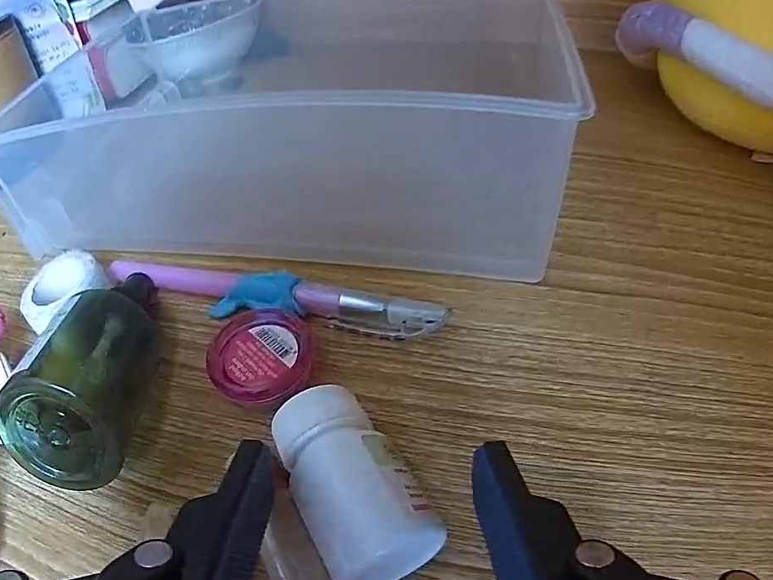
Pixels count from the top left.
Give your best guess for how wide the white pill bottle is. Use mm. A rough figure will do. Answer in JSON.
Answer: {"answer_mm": 27}
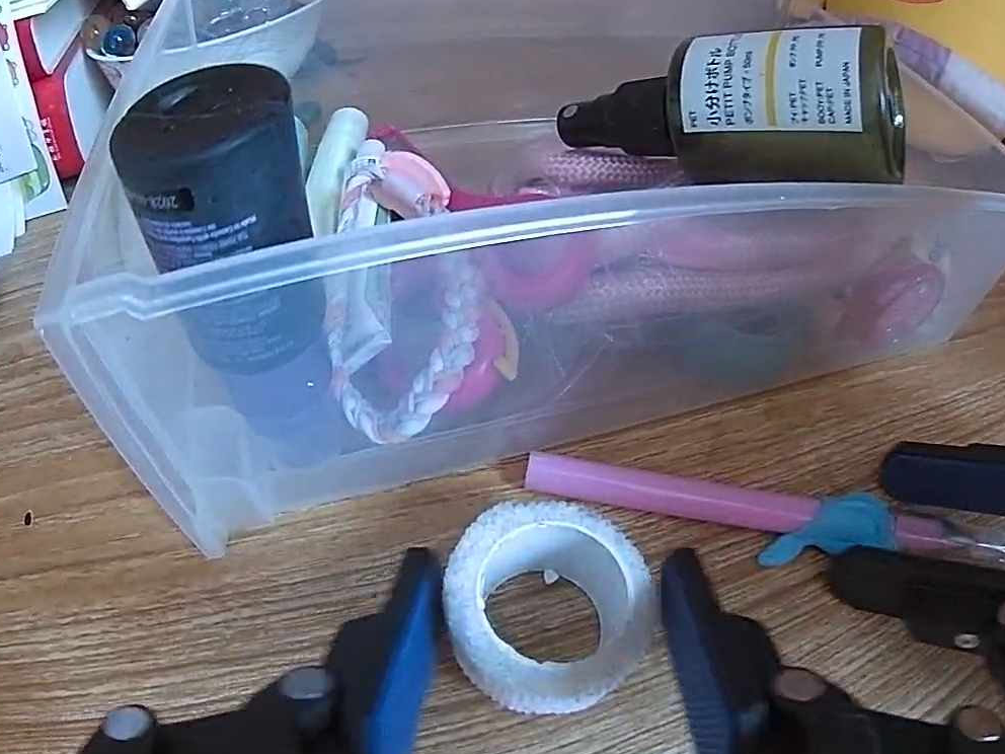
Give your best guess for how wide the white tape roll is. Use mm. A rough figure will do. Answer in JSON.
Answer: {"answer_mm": 38}
